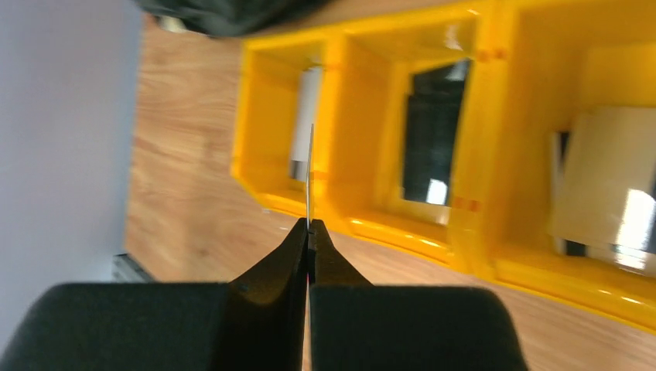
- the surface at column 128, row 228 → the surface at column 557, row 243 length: 80 cm
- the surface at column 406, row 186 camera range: 30 cm
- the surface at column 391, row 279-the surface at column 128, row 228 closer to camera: the surface at column 391, row 279
